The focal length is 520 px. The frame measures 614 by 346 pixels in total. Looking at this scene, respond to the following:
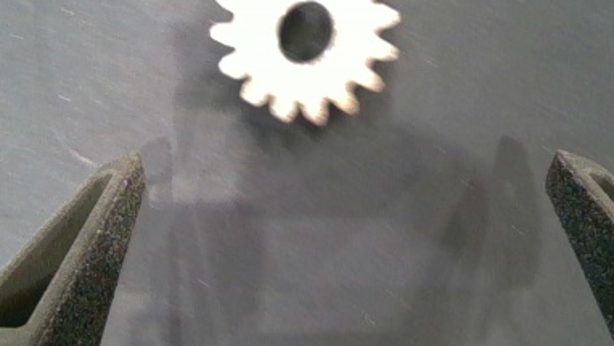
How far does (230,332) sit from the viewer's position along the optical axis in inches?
6.66

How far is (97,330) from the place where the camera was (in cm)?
9.5

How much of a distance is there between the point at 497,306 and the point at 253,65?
0.362ft

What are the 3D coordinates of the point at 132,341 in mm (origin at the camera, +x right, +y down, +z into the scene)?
(-58, 56, 170)

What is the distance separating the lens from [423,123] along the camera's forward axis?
0.15m

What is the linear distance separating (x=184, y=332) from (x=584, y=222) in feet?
0.40

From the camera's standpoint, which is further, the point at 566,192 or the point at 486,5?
the point at 486,5

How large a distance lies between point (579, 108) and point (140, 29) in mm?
127

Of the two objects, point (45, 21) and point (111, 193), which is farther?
point (45, 21)

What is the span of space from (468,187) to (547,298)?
0.05 m

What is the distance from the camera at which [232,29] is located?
0.12 m

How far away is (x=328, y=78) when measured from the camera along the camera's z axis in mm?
126

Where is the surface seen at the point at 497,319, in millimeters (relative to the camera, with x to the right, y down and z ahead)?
(62, 48, 169)

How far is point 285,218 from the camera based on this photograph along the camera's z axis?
160 mm

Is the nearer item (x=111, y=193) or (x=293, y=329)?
(x=111, y=193)

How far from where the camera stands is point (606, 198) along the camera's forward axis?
0.10 metres

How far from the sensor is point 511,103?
0.499ft
